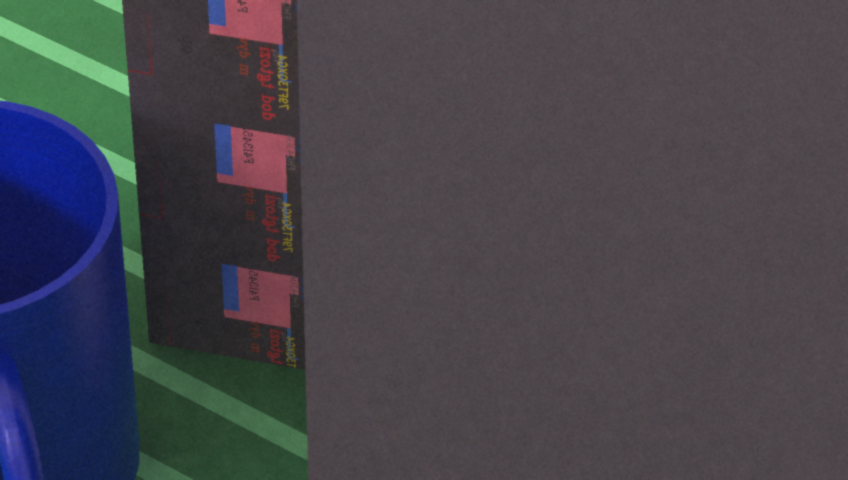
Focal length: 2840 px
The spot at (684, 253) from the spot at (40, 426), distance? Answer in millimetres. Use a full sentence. Taking depth into account, the spot at (684, 253) and the spot at (40, 426) are 300 mm apart.
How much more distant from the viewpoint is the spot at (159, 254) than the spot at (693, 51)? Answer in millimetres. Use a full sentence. In this image, the spot at (159, 254) is behind the spot at (693, 51) by roughly 357 mm.
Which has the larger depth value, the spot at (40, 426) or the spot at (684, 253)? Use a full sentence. Comparing the spot at (684, 253) and the spot at (40, 426), the more distant object is the spot at (40, 426).
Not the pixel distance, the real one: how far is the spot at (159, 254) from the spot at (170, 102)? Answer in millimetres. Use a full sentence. A string stretched from the spot at (159, 254) to the spot at (170, 102) would measure 60 mm.
